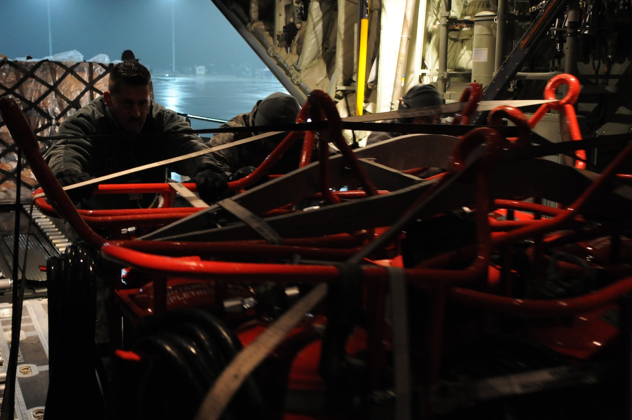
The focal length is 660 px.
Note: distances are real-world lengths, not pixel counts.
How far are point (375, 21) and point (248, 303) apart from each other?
763 cm

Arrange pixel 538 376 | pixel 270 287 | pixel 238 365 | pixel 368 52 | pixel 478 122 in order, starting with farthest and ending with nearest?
pixel 368 52 > pixel 478 122 > pixel 270 287 > pixel 538 376 > pixel 238 365

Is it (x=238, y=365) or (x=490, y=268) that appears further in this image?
(x=490, y=268)

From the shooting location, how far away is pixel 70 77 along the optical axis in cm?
836

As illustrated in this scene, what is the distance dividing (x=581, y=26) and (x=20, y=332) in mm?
5147

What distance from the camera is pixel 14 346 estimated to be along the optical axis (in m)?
1.75

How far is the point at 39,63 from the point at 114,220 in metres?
6.92

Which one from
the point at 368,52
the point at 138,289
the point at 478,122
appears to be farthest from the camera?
the point at 368,52

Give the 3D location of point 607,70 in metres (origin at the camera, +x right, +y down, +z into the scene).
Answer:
(2.67, -1.28, 6.14)

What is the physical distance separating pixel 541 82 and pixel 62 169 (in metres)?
5.32

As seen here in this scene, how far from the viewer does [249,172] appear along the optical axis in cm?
320

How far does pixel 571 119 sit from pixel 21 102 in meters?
7.11

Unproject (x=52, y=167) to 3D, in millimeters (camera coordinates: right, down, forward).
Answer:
(-1322, -213, 3252)

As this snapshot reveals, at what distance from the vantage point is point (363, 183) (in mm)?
2207

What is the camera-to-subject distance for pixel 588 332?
70.8 inches

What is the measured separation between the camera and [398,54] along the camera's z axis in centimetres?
784

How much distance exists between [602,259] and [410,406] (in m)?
1.27

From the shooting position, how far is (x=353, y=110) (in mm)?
9368

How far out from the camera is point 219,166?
3494 mm

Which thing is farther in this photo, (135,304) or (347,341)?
(135,304)

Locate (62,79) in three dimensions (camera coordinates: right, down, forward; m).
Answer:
(-3.24, -1.67, 8.28)

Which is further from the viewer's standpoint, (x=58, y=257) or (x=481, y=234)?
(x=58, y=257)

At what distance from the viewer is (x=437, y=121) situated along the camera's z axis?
4085mm
